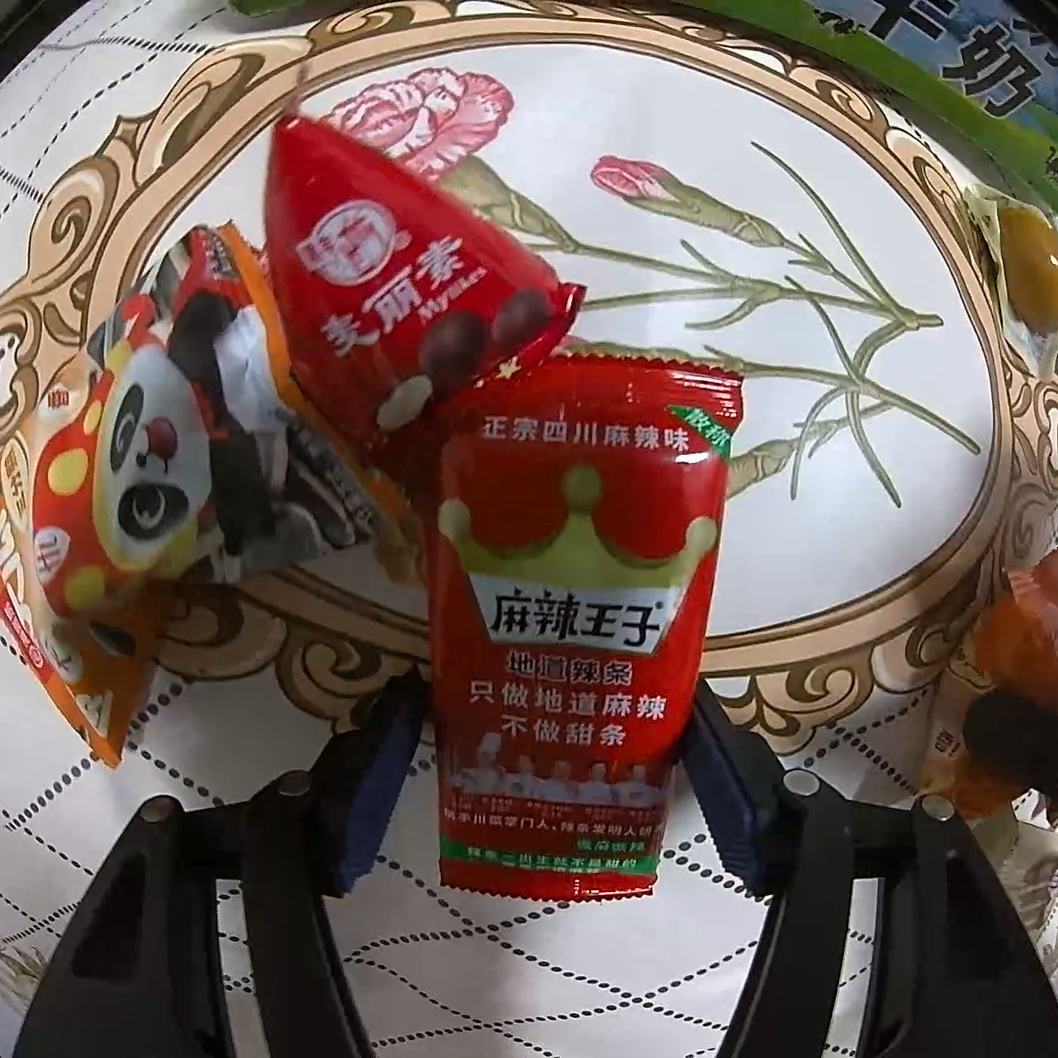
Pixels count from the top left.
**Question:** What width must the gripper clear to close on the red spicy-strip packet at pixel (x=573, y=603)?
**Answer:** 5.2 cm, roughly.

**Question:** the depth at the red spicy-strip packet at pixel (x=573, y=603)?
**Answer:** Somewhere near 8.4 cm.

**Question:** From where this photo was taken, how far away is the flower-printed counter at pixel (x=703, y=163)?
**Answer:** I'd say 10.2 cm.

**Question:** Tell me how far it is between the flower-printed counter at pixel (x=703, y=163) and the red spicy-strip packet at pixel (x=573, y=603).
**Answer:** Somewhere around 12.4 cm.

